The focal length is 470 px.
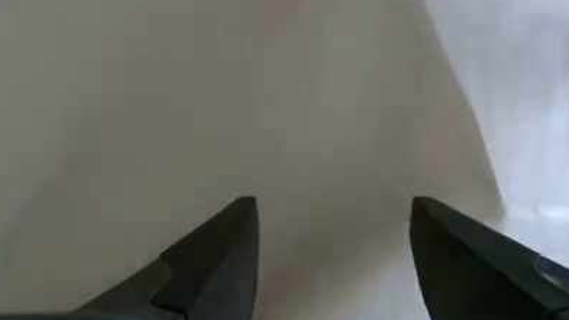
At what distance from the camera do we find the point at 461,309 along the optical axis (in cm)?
8.1

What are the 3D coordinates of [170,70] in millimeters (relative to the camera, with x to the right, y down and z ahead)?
(-42, -33, 170)

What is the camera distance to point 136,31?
0.171 m

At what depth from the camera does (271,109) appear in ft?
0.566

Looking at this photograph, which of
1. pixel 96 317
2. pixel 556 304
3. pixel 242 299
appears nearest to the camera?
pixel 96 317

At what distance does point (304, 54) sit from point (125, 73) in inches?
2.62

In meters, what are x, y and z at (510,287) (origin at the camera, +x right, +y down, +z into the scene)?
(0.032, 0.018, 0.066)

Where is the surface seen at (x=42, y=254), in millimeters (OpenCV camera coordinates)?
(-77, 30, 151)

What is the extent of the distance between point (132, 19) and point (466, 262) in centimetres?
14.5

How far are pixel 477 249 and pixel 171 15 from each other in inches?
5.52

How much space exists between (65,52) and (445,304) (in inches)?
5.75

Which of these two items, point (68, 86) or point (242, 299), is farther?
point (68, 86)

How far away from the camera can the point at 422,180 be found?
0.594 feet

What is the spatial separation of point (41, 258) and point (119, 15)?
8.8 cm

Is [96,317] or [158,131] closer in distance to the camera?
[96,317]

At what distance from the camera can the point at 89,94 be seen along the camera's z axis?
0.163 m

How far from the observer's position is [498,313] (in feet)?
0.227

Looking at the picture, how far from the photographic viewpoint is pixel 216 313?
71 millimetres

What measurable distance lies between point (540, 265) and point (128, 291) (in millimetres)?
61

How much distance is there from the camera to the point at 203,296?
2.55 inches

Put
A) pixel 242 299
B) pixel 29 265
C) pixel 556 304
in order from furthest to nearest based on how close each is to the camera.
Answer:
pixel 29 265
pixel 242 299
pixel 556 304

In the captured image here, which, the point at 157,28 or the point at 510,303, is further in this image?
the point at 157,28

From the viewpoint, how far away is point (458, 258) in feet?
0.267
